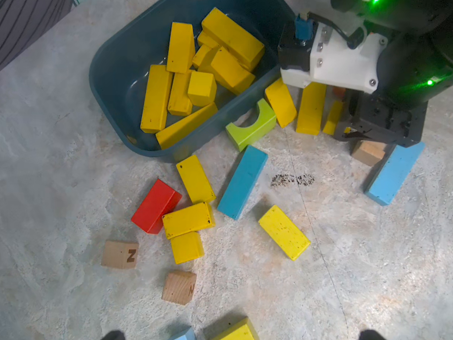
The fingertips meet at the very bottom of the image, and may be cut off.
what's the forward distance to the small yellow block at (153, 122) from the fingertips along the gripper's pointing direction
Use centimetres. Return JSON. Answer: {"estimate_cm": 27.8}
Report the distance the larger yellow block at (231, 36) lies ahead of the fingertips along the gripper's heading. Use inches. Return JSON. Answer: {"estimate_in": 12.6}
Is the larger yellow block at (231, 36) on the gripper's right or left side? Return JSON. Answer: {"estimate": "left"}
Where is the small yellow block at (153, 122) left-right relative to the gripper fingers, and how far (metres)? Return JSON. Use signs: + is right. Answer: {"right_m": -0.119}
